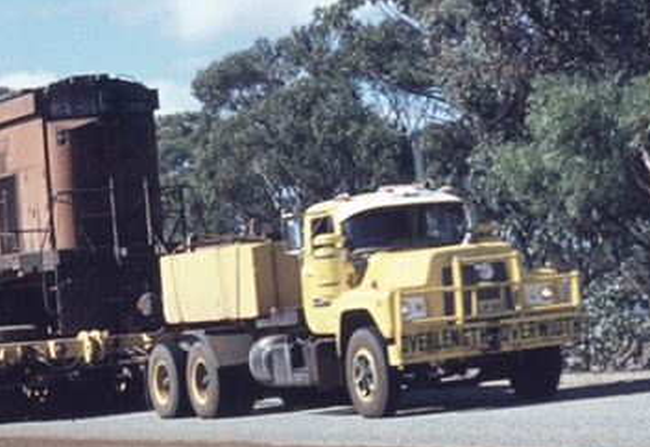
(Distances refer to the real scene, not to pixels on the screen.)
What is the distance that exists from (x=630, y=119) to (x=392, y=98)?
27.6 meters

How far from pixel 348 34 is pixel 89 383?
33185 mm

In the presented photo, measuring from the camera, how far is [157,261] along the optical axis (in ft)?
93.9

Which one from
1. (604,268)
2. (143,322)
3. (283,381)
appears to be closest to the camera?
(283,381)

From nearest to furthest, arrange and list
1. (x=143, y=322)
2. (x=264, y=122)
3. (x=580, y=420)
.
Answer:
1. (x=580, y=420)
2. (x=143, y=322)
3. (x=264, y=122)

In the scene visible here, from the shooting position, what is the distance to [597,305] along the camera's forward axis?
131 ft

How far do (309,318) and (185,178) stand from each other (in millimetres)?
49819

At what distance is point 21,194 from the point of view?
29.4 meters

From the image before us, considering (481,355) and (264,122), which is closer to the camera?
(481,355)

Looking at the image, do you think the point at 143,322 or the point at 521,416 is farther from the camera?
the point at 143,322

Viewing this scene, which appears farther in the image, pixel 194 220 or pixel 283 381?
pixel 194 220

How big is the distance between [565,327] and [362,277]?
2875 millimetres

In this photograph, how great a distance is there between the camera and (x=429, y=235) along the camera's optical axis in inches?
873

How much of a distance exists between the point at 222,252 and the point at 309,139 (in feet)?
119

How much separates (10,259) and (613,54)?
643 inches

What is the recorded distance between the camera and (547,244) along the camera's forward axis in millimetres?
41750

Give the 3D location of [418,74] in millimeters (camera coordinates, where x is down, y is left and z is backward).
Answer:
(-5392, -3386, -57156)

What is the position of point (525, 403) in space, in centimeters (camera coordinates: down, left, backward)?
(252, -281, -2237)

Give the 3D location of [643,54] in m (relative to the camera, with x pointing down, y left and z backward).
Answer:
(-4.08, -7.71, -37.97)

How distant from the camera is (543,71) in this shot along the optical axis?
125 ft

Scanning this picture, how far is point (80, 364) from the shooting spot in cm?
2838

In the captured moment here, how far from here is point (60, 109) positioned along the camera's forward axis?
93.6 ft

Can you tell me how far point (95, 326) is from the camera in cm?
2859
